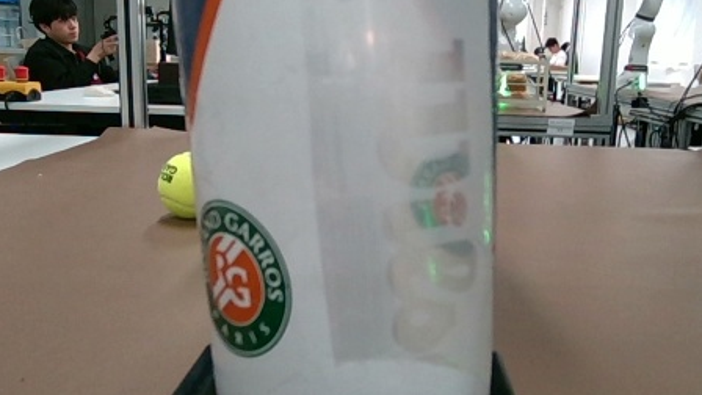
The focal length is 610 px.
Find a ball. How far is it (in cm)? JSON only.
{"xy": [177, 187], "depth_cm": 56.3}
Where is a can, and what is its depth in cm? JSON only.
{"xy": [347, 181], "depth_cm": 10.8}
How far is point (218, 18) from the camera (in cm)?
10.9
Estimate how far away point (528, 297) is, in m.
0.448
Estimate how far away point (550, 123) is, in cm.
194.2
